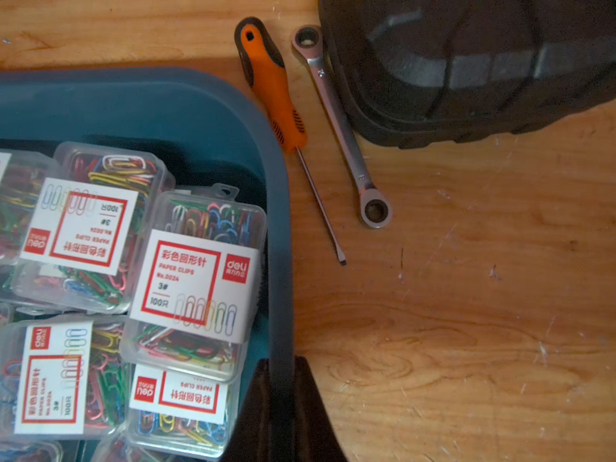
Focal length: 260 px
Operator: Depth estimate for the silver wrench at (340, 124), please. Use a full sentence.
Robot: The z-distance from the camera to the silver wrench at (340, 124) is 16.8 cm.
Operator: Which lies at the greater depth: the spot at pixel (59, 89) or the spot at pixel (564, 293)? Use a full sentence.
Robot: For the spot at pixel (59, 89) versus the spot at pixel (564, 293), the deeper object is the spot at pixel (564, 293).
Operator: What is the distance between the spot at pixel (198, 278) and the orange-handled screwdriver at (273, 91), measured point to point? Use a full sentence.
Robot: The distance from the spot at pixel (198, 278) to the orange-handled screwdriver at (273, 91) is 11.4 cm.
